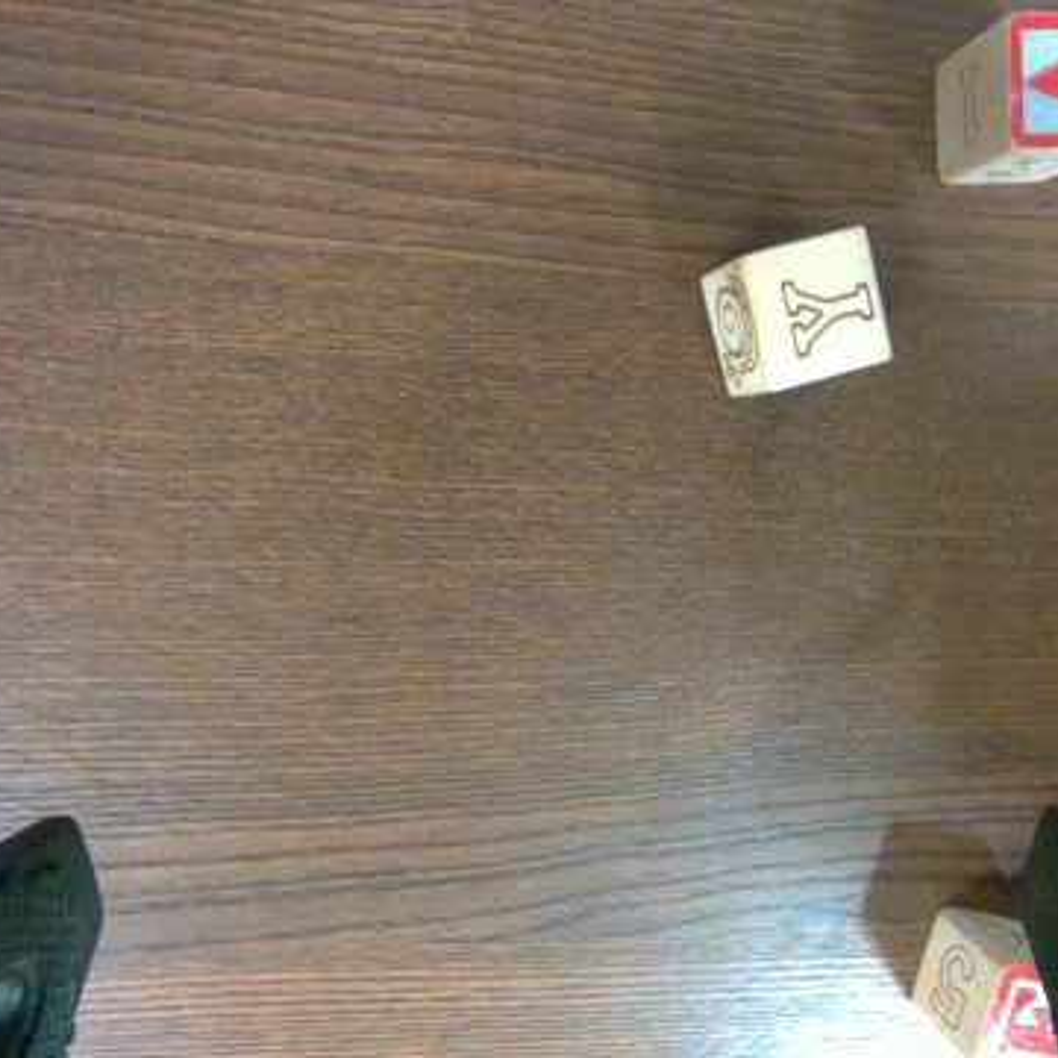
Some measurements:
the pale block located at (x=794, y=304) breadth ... 0.04 meters
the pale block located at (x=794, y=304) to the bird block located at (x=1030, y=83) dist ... 0.07 meters
